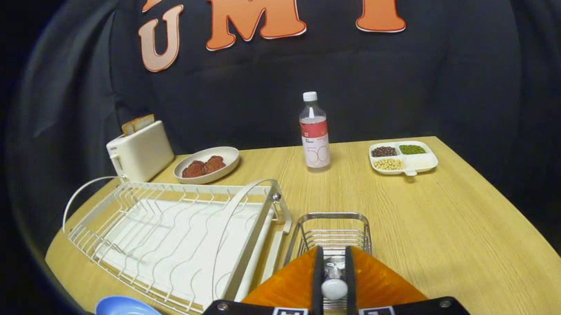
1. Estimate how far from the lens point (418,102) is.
55.9 centimeters.
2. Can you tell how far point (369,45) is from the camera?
53.2 centimeters.
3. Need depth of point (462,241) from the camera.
20.7 centimeters.
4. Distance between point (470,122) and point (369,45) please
43.2 centimeters.
